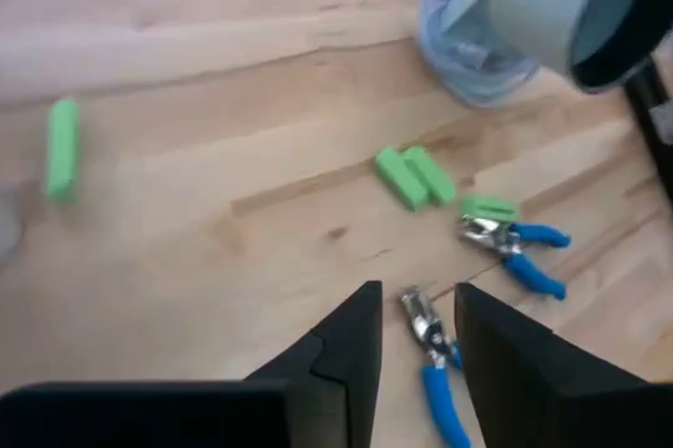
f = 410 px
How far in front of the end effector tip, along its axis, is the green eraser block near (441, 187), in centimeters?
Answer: 24.9 centimeters.
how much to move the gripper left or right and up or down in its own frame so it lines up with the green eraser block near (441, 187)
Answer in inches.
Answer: 1.6 inches to the right, then 1.3 inches down.
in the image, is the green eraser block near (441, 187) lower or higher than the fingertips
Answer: Higher.
